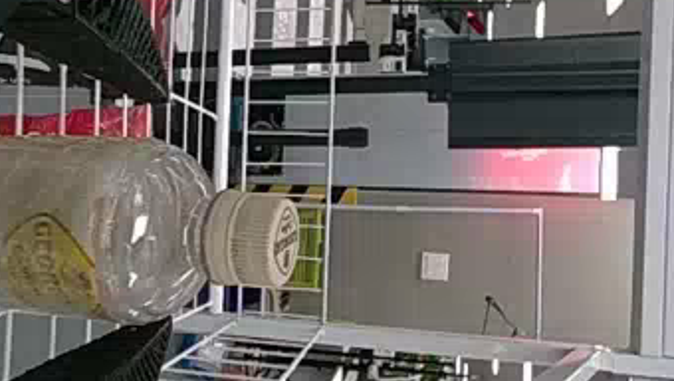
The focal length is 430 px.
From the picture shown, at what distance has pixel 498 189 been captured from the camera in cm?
196.4

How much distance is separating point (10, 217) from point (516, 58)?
1.376 meters

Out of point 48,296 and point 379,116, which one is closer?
point 48,296

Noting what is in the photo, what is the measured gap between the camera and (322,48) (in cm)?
160.1

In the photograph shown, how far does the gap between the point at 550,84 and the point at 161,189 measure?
135.3 centimetres

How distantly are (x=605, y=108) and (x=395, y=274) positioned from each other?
1.094 meters

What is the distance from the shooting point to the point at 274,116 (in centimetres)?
217.9

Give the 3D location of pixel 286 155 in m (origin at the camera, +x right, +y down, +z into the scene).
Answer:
(-0.256, -0.174, 2.190)

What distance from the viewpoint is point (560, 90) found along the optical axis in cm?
127.6

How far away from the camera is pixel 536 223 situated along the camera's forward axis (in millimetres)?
1873

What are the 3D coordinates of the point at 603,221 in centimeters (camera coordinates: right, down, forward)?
(115.1, 13.3, 183.7)

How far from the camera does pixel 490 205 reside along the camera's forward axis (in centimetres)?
195.8

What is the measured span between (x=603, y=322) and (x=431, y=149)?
1.051 metres

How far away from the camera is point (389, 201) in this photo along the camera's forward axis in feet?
6.733

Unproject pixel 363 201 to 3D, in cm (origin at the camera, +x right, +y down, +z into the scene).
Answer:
(12.8, 5.4, 207.2)

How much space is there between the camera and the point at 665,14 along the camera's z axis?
0.323m

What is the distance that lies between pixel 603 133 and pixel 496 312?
0.935 meters

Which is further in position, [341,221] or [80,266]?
[341,221]

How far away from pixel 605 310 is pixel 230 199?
2.100 meters

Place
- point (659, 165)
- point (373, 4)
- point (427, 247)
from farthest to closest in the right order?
1. point (373, 4)
2. point (427, 247)
3. point (659, 165)

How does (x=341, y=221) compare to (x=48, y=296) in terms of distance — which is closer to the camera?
(x=48, y=296)

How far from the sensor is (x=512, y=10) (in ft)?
20.189

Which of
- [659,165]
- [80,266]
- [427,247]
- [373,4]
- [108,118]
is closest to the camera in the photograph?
[80,266]
